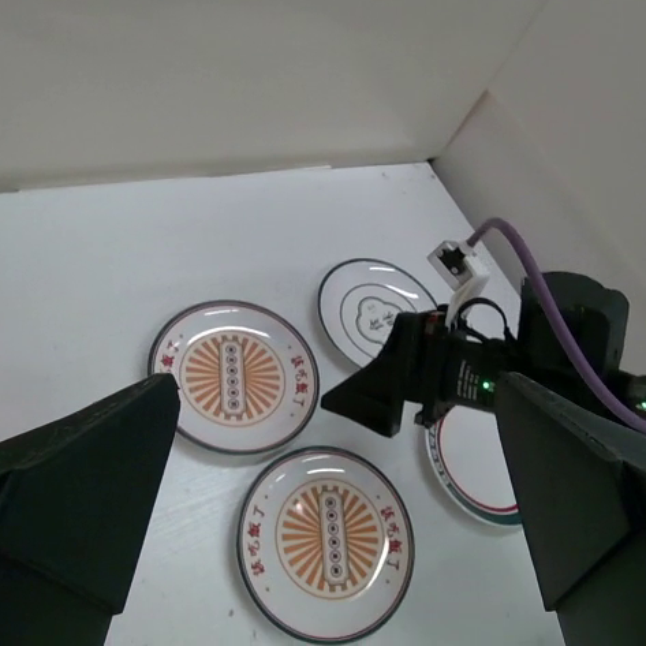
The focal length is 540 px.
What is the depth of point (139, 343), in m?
0.547
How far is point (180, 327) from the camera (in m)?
0.571
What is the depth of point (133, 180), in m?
0.653
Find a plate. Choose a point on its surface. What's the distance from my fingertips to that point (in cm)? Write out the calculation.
Where the fingertips would meet: at (332, 384), depth ≈ 14.9 cm
Plate: at (324, 530), depth ≈ 51.7 cm
Ahead = object depth - fingertip depth = 51.7 - 14.9 = 36.8 cm
Right of the fingertips ≈ -2.2 cm
Down from the fingertips ≈ 18.2 cm
Total distance = √(ahead² + right² + down²) = √(36.8² + (-2.2)² + 18.2²) = 41.1 cm
